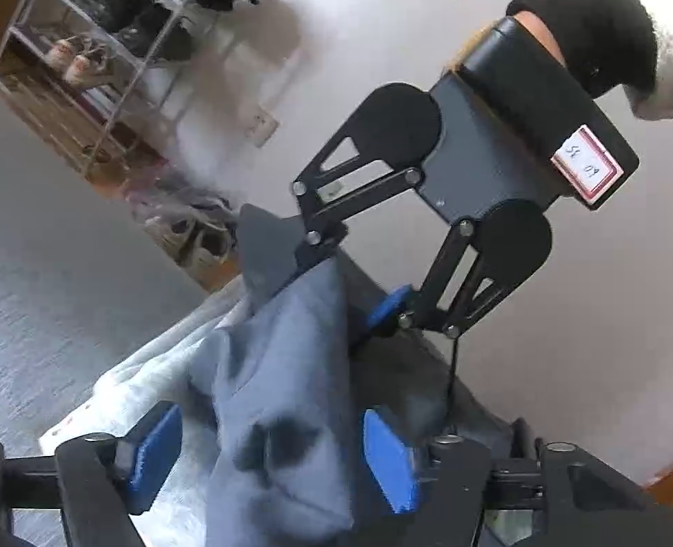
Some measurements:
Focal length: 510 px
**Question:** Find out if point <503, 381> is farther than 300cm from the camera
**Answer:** no

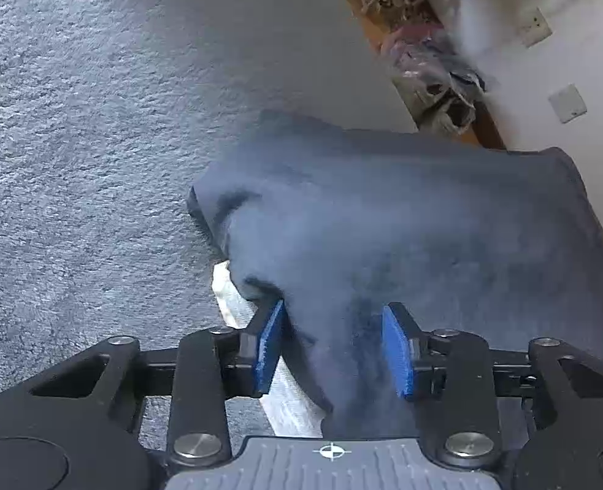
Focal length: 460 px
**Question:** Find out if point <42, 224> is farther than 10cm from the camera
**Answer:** yes

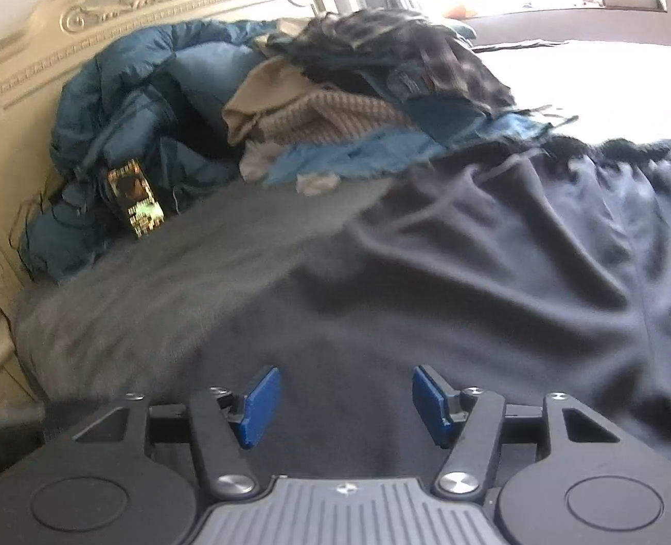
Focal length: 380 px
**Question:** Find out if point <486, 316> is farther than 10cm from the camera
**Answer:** yes

